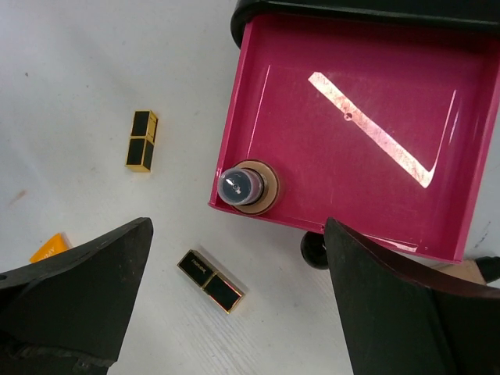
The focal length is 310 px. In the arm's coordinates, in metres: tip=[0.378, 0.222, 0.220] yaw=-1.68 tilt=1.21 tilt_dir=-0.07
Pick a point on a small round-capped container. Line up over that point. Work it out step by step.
Small round-capped container: at (248, 186)
Going straight down, the gripper lands at: (265, 264)
Gap right in the picture ≈ 0.006 m (measured parallel to the ground, though from here the point appears left of the landing spot)
Gap up in the picture ≈ 0.020 m
Picture right, in the arm's axes = (cos(yaw), sin(yaw)) = (cos(-1.68), sin(-1.68)) = (-0.109, -0.994)
Picture up, in the arm's axes = (-sin(yaw), cos(yaw)) = (0.994, -0.109)
Move = gap right · picture right + gap up · picture up = 0.006 · (-0.109, -0.994) + 0.020 · (0.994, -0.109) = (0.019, -0.008) m
Goal = tip + move = (0.378, 0.222) + (0.019, -0.008) = (0.397, 0.214) m
Distance to move = √(0.019² + (-0.008)²) = 0.021 m
Lined up before the move (within 0.02 m)? 0.021 ≥ 0.02, so no
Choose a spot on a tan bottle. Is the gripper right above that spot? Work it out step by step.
Tan bottle: at (469, 273)
Going straight down, the gripper lands at: (265, 264)
Gap right in the picture ≈ 0.189 m
Gap up in the picture ≈ -0.014 m
Picture right, in the arm's axes = (cos(yaw), sin(yaw)) = (cos(-1.68), sin(-1.68)) = (-0.109, -0.994)
Picture up, in the arm's axes = (-sin(yaw), cos(yaw)) = (0.994, -0.109)
Move = gap right · picture right + gap up · picture up = 0.189 · (-0.109, -0.994) + (-0.014) · (0.994, -0.109) = (-0.035, -0.186) m
Goal = tip + move = (0.378, 0.222) + (-0.035, -0.186) = (0.343, 0.036) m
Distance to move = √((-0.035)² + (-0.186)²) = 0.189 m
Lined up (within 0.02 m)? 0.189 ≥ 0.02, so no
